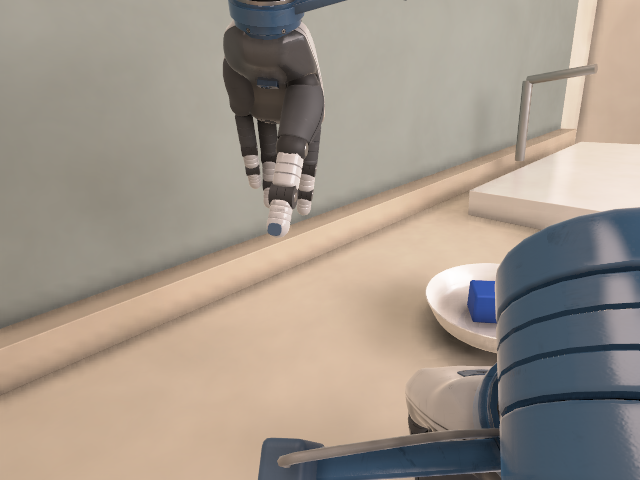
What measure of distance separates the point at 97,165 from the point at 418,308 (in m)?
0.584

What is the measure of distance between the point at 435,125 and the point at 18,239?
1.067 meters

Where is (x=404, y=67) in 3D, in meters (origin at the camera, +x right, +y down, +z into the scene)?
(0.226, -0.462, 1.032)

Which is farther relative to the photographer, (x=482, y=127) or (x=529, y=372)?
(x=482, y=127)

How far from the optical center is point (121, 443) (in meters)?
0.460

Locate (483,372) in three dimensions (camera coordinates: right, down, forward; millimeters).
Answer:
(106, 86, 249)

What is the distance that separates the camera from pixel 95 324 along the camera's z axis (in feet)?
2.022

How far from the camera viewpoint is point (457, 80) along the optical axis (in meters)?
1.199

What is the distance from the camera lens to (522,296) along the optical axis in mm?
125

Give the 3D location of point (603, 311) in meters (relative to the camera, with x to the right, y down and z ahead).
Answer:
(0.073, 0.018, 0.099)

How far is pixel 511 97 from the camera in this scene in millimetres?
1443

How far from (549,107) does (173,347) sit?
1.790 meters

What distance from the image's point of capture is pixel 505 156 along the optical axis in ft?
4.525

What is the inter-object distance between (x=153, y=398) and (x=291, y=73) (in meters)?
0.452

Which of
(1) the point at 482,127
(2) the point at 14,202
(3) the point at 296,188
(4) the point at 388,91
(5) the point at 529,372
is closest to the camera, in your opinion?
(5) the point at 529,372

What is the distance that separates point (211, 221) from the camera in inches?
30.61

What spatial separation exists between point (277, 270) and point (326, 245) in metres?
0.142

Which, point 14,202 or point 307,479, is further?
point 14,202

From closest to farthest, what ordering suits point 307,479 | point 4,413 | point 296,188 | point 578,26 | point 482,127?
point 307,479
point 296,188
point 4,413
point 482,127
point 578,26

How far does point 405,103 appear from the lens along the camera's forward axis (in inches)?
42.09

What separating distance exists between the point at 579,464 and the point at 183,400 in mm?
518

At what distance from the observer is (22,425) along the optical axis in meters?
0.500

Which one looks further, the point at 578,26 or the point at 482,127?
the point at 578,26
